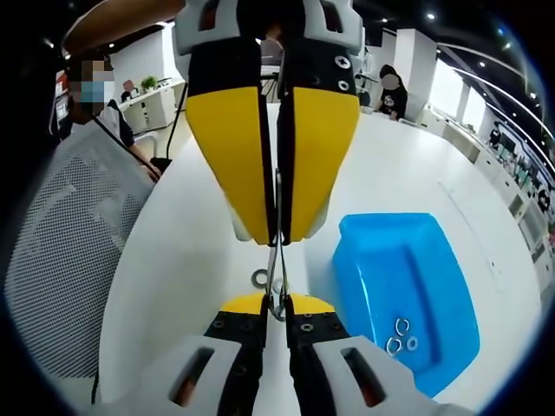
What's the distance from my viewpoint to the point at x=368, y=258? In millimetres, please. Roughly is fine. Approximately 171 millimeters
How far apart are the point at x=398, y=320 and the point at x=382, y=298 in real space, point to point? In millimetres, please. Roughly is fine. Approximately 29 millimeters
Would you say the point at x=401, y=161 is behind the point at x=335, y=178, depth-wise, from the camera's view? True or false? True
